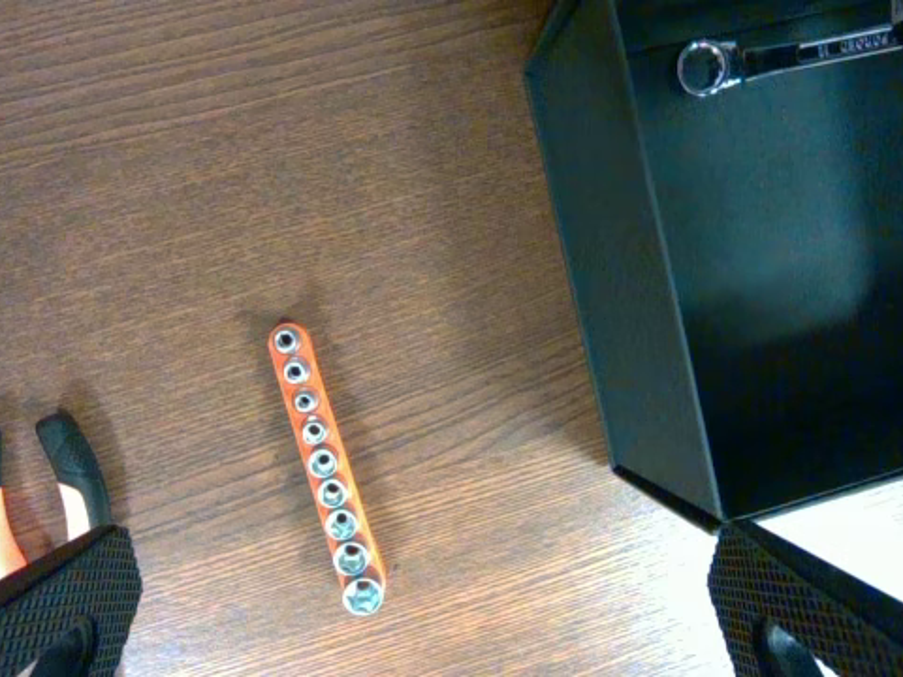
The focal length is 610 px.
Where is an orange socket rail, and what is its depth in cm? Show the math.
Position in the image: (290, 348)
Opposite edges: (286, 324), (372, 612)
Apparent span = sqrt((372 - 286)**2 + (612 - 324)**2) = 301 px
Real span ~ 12.0 cm
Distance = focal length * real span / apparent span = 610 * 12.0 / 301 = 24.3 cm
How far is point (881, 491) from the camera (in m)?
0.283
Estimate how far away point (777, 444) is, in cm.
25.1
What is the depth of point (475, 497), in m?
0.267
